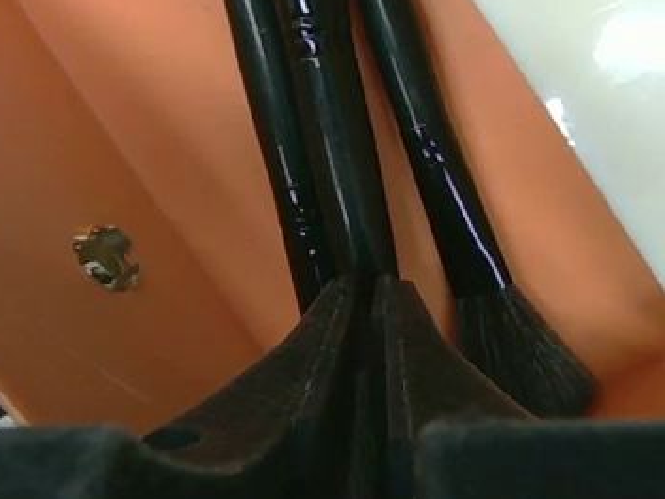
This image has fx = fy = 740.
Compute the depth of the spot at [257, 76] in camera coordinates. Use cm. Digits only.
16.2
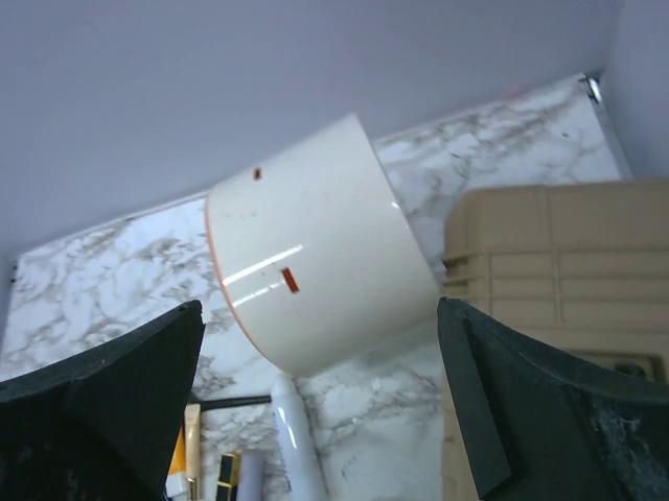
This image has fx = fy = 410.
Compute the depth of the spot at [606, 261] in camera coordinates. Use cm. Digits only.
28.1
